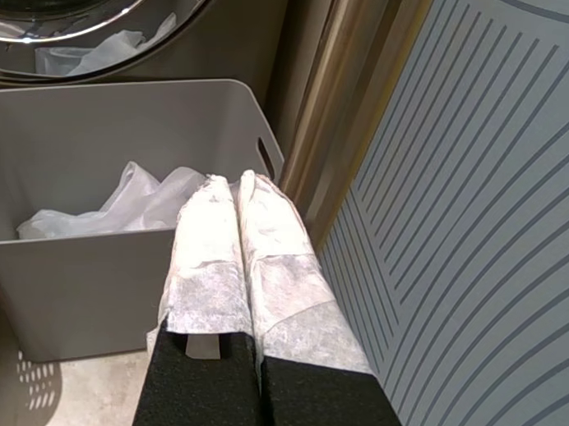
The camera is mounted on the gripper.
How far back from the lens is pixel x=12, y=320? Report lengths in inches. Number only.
22.9
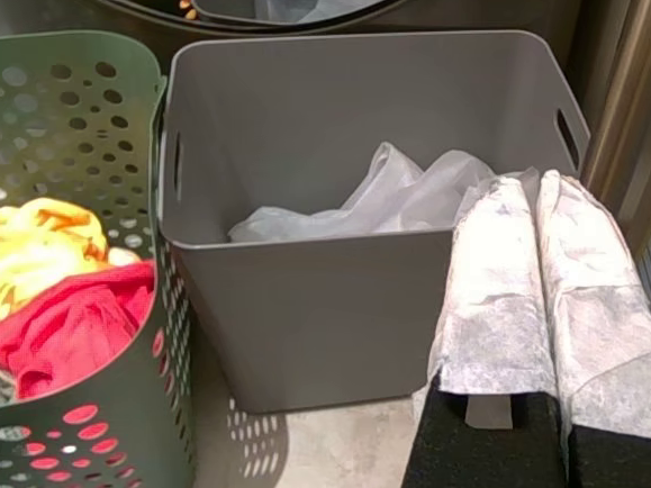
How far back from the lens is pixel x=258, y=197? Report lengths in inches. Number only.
33.2
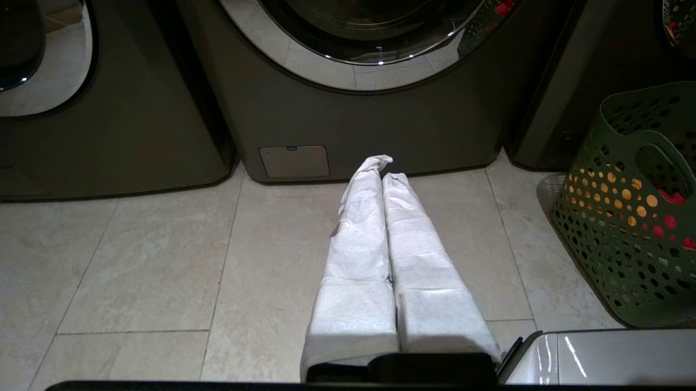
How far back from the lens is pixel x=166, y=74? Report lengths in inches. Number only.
26.9
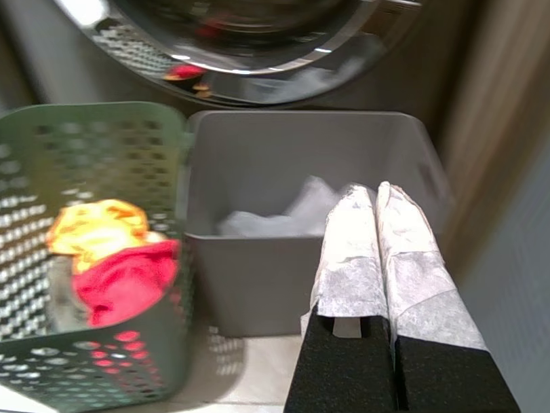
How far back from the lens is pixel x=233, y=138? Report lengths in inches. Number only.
28.6
